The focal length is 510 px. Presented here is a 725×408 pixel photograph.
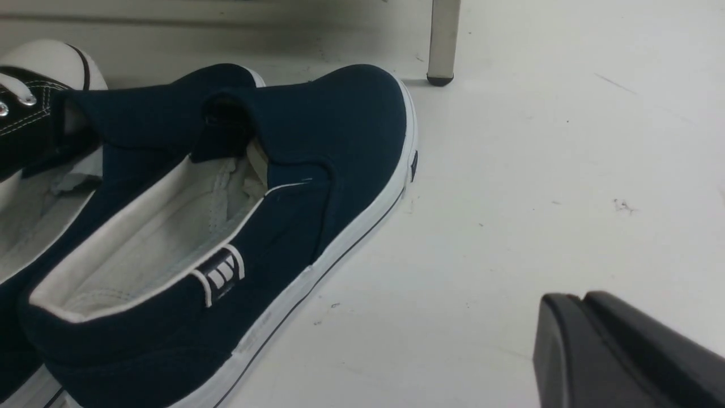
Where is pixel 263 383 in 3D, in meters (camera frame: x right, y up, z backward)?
(-0.047, -0.081, -0.238)

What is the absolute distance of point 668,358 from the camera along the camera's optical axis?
8.7 centimetres

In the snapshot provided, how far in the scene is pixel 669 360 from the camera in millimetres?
87

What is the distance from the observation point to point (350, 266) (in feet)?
0.93

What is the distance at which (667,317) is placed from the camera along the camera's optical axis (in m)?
0.25

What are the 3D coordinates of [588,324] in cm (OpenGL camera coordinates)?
(4.5, -2.3, -10.4)

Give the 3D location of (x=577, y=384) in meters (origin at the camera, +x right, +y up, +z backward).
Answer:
(0.036, -0.030, -0.088)

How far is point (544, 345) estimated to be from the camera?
0.376ft

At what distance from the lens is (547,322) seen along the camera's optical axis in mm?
112

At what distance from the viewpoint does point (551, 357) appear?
0.11 metres

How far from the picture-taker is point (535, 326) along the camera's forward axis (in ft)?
0.84

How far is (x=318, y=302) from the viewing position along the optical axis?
268 mm
